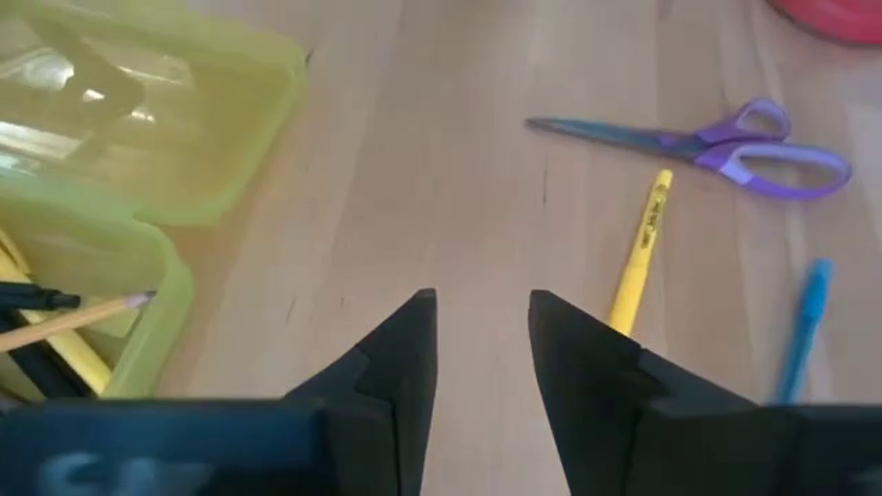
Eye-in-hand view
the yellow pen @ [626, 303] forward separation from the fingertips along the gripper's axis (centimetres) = 12
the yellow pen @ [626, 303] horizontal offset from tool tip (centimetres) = right: 9
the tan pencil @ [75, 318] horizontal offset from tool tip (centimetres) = left: 16
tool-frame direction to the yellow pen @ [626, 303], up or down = down
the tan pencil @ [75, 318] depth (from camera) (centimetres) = 19
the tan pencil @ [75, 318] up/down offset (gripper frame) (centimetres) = down: 4
